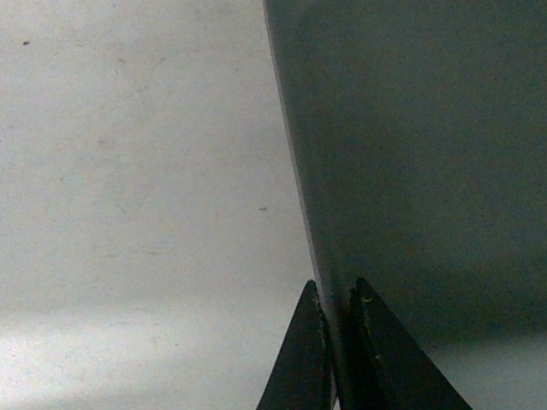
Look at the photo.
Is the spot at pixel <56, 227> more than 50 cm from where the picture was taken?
no
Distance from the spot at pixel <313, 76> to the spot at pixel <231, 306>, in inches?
Just about 3.7 in.
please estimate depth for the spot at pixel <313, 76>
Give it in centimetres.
That's 13.5 cm.
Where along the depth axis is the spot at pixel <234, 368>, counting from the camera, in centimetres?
17.8 cm from the camera.
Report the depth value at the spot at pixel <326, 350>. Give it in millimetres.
I'd say 79 mm.
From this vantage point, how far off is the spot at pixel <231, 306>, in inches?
Approximately 7.4 in.
